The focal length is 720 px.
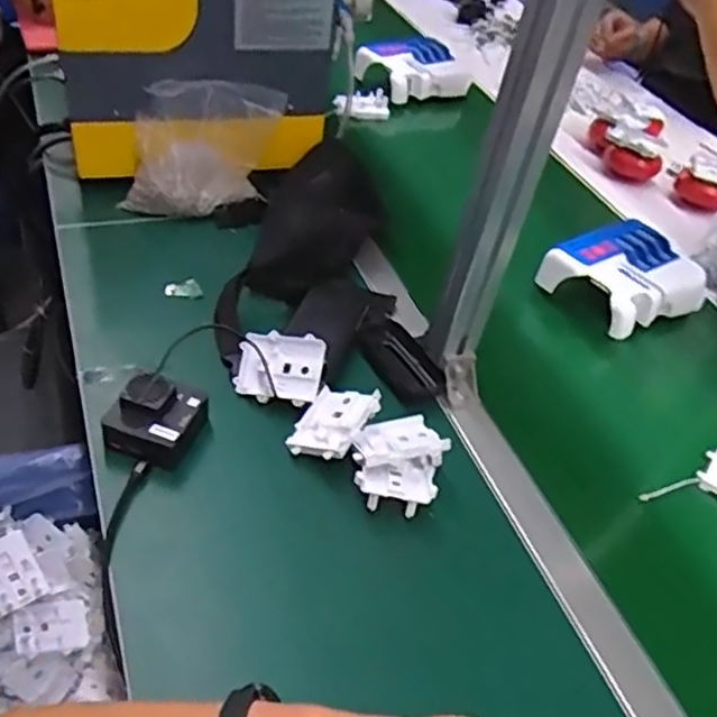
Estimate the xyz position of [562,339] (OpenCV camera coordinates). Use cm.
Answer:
(24.4, -2.0, 89.6)

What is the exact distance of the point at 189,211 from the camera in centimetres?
90.7

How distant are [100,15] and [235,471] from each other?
0.507 metres

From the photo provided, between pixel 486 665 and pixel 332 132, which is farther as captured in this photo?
pixel 332 132

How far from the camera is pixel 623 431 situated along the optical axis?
0.947 meters

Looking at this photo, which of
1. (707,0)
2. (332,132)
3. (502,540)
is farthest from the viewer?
(707,0)

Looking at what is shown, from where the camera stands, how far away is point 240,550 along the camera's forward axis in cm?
61.3

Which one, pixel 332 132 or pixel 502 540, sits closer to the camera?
pixel 502 540

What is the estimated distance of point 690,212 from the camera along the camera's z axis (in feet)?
3.671

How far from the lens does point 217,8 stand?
0.847 meters

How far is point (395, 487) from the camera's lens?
0.618 metres

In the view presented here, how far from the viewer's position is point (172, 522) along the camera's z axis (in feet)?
1.991

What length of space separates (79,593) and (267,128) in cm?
61.8

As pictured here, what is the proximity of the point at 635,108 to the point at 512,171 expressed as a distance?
749 mm

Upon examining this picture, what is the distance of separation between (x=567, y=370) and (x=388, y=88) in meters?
0.591

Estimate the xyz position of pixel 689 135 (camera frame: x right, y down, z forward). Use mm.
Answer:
(532, -355, 1251)

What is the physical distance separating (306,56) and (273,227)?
0.257m

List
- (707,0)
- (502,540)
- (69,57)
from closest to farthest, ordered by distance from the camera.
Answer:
(502,540)
(69,57)
(707,0)

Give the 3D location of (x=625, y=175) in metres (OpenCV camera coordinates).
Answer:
(0.394, -0.267, 1.137)

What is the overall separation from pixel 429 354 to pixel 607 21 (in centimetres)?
100.3

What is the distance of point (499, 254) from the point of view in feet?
2.203

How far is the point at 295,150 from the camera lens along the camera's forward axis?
0.961m

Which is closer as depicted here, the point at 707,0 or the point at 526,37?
the point at 526,37
